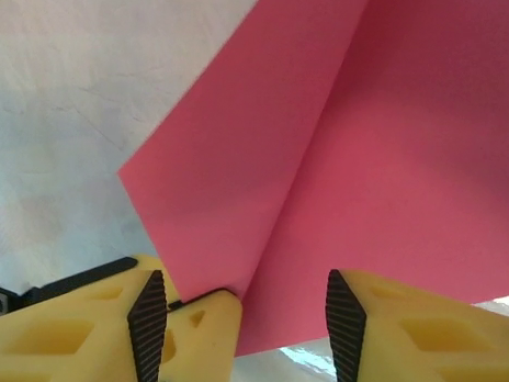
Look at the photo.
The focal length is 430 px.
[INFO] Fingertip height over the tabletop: 6 cm
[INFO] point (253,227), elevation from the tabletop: 2 cm
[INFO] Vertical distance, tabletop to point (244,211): 3 cm
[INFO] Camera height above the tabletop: 12 cm
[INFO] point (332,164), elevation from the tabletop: 0 cm
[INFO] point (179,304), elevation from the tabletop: 4 cm
